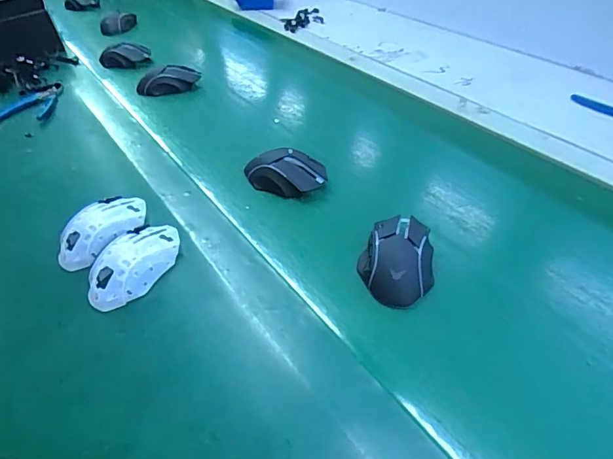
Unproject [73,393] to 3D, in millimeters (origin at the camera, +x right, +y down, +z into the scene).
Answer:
(-208, 147, 399)

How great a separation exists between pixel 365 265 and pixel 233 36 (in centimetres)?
82.2

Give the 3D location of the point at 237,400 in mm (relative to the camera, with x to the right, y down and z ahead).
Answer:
(-59, 147, 384)

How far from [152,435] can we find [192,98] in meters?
0.615

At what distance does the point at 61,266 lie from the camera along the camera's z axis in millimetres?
509

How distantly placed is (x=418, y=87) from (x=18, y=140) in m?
0.690

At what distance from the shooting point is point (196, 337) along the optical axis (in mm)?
432

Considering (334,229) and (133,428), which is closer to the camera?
(133,428)

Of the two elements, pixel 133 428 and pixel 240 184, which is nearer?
pixel 133 428

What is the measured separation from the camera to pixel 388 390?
382 mm

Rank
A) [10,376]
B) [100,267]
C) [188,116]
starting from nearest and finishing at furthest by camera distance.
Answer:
[10,376]
[100,267]
[188,116]

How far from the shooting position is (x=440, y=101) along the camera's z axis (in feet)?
2.457

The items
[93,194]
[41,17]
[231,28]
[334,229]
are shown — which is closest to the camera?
[334,229]

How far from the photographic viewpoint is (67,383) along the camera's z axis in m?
0.408

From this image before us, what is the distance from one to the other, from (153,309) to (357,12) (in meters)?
0.958

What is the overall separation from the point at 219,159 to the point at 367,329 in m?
0.366

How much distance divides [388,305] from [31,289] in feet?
1.283

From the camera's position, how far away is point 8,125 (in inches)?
30.98

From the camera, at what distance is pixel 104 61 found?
954 mm

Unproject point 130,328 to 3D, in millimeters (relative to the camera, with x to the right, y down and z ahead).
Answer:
(-175, 99, 444)

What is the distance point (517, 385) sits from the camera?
1.251 ft

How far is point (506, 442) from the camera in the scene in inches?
13.80
